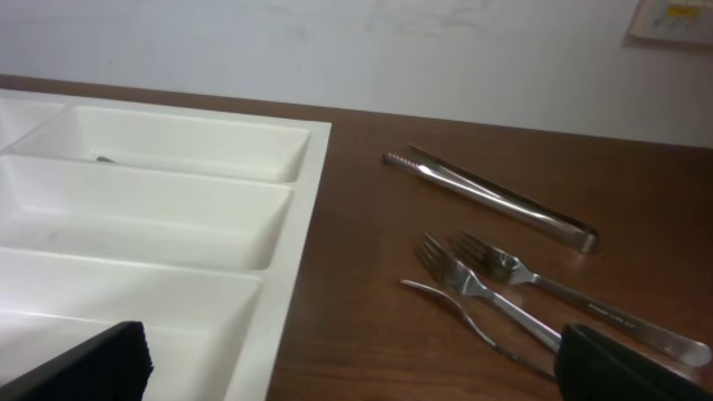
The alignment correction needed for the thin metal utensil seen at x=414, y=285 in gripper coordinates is 0.050m right and 0.134m down.
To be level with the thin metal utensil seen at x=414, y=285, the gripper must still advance 0.196m.
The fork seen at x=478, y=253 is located 0.288m from the end effector's fingertips.
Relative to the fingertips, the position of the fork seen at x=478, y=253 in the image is higher.
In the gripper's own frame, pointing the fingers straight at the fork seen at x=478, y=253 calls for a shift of 0.109m right and 0.128m down.
